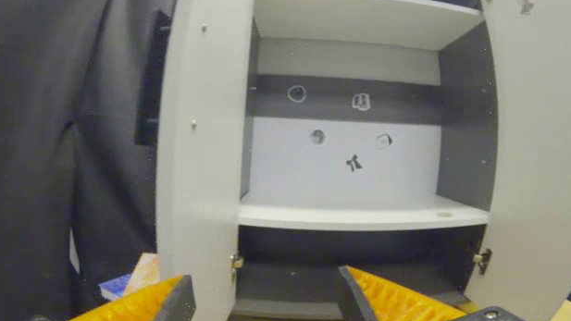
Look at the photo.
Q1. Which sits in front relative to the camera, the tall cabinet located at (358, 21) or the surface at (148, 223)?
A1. the tall cabinet located at (358, 21)

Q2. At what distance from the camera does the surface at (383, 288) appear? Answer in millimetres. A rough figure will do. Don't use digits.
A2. one hundred twenty-eight millimetres

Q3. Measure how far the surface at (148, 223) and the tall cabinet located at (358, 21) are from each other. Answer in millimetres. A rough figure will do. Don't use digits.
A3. nine hundred forty-two millimetres

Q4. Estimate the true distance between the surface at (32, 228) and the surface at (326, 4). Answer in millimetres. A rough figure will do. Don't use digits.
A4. one thousand seventy-three millimetres

